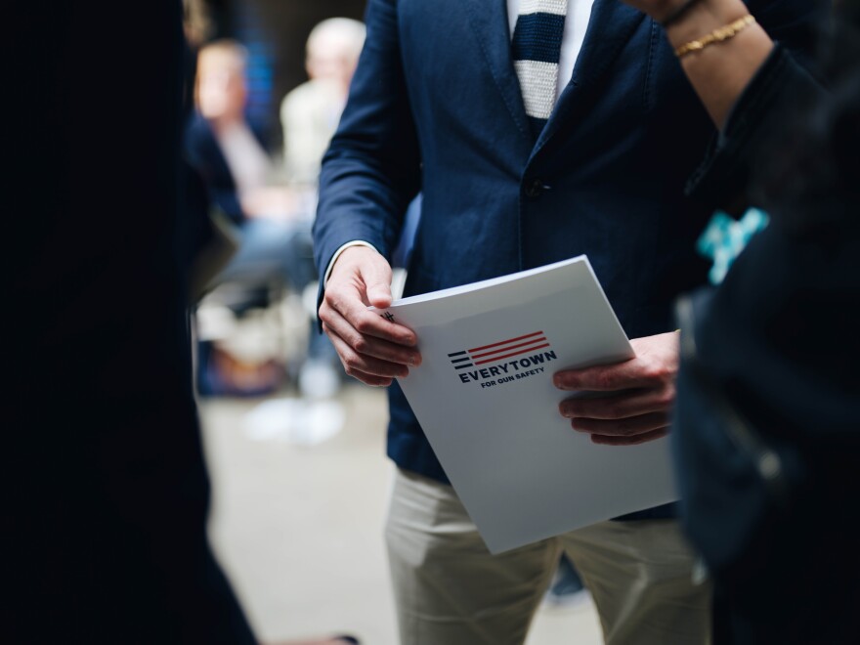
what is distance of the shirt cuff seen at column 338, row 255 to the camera Roughly 134.1 cm.
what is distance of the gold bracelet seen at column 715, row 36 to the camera Roughly 99.8 cm.
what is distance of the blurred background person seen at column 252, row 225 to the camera Roughly 400.8 cm.
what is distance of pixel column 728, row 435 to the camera Roughly 89.8 cm.
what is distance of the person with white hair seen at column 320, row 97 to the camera Roughly 400.8 cm.
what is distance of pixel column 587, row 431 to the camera Roughly 122.4 cm.
